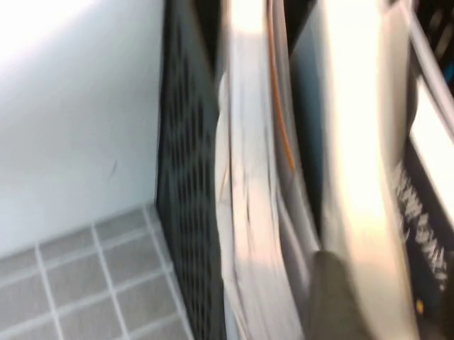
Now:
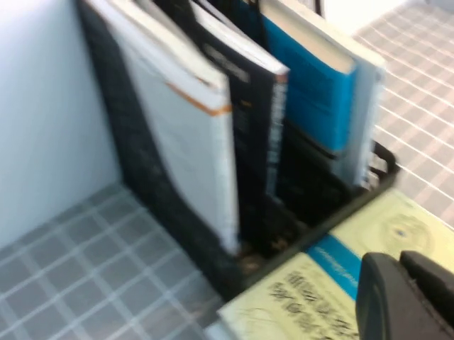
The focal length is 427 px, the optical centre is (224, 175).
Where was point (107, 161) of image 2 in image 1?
[141, 186]
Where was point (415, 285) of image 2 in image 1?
on the gripper
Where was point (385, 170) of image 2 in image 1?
out of view
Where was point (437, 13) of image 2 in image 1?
out of view
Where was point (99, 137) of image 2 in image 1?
[139, 163]
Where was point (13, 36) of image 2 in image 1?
[13, 23]
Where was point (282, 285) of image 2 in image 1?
out of view
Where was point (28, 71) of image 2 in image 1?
[36, 82]
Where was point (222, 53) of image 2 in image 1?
[427, 211]
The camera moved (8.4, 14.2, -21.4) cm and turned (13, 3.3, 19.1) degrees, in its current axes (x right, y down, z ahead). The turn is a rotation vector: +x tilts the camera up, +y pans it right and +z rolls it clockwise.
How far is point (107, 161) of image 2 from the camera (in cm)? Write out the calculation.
In image 1: (141, 186)
Lens distortion: small
With the camera's turn undone = (141, 186) rotated by (-13, -3.3, -19.1) degrees = (137, 317)
Parallax in y = 317 − 161 = 156 px
Pixels from centre = 317 − 175 = 142 px
Depth = (focal length × move down − pixels from centre × move ahead) / parallax = (427 × 14.2 − 142 × (-21.4)) / 156 = (6063.4 − (-3038.8)) / 156 = 9102.2 / 156 = 58.3 cm
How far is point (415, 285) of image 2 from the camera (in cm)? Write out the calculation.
In image 1: it moves with the camera, so can't triangulate
Estimated depth ≈ 9.1 cm
